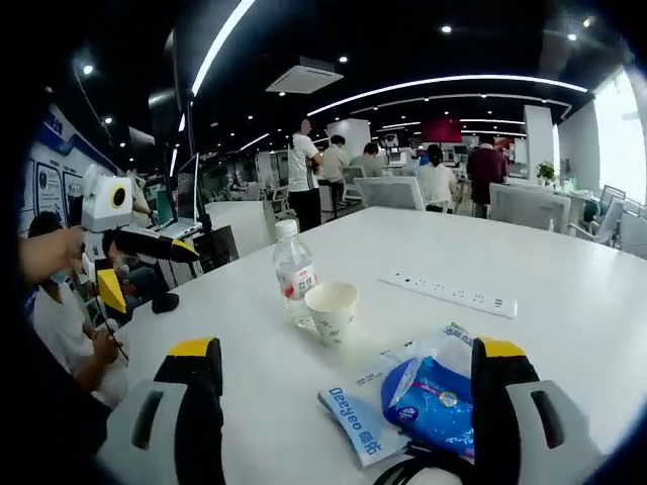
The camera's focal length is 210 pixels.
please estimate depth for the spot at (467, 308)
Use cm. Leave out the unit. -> 32.8
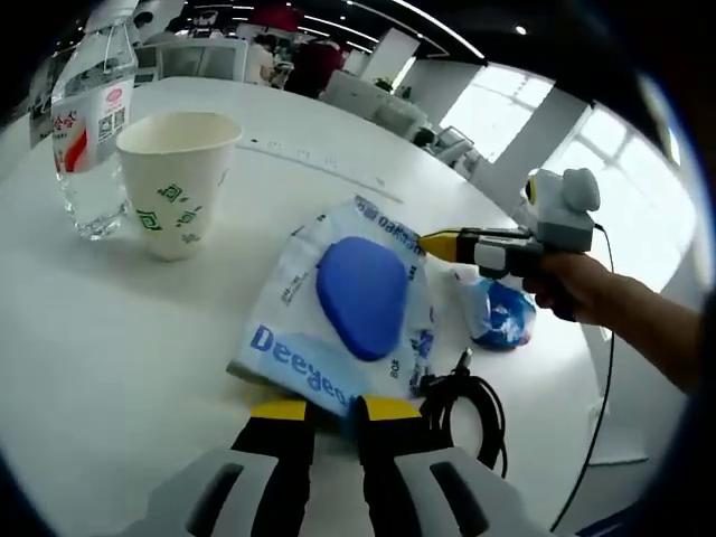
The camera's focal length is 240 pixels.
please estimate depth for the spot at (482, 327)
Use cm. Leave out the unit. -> 20.0
